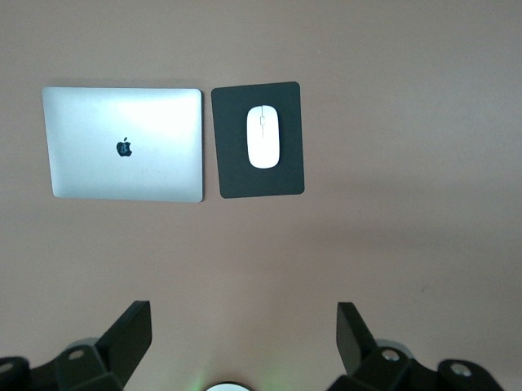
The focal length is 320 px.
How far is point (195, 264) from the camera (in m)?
0.653
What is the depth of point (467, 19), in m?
0.543
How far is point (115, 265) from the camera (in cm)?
66.1
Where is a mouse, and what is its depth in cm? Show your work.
Location: (262, 118)
Opposite edges: (261, 106), (264, 168)
Apparent size = √((264 - 261)² + (168 - 106)²) = 62 px
Real size ≈ 11.3 cm
Distance from the camera = focal length × real size / apparent size = 320 × 11.3 / 62 = 58.3 cm
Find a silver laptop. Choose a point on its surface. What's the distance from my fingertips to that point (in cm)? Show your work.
Where the fingertips would meet: pixel (243, 318), depth ≈ 16.4 cm
Silver laptop: pixel (122, 142), depth ≈ 60.4 cm
Ahead = object depth - fingertip depth = 60.4 - 16.4 = 44.0 cm
Right of the fingertips ≈ -26.0 cm
Down from the fingertips ≈ -17.0 cm
Straight-line distance = √(ahead² + right² + down²) = √(44.0² + (-26.0)² + (-17.0)²) = 53.9 cm
